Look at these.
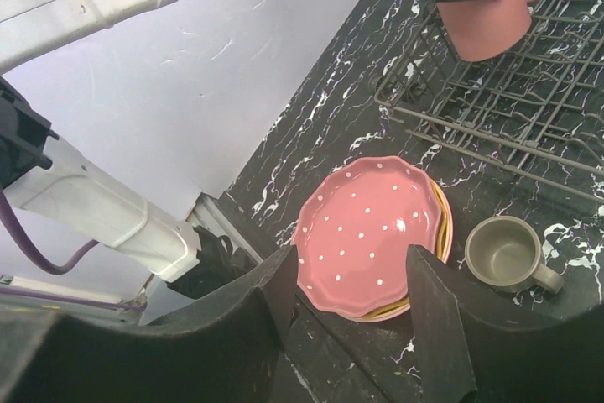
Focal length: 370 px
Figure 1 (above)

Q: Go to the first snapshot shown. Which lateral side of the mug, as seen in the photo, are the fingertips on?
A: left
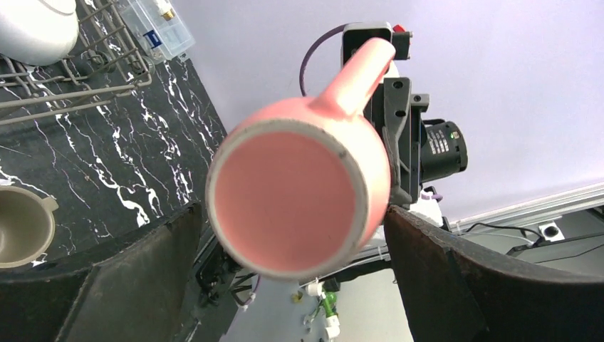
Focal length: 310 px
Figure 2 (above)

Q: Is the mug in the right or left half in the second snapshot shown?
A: left
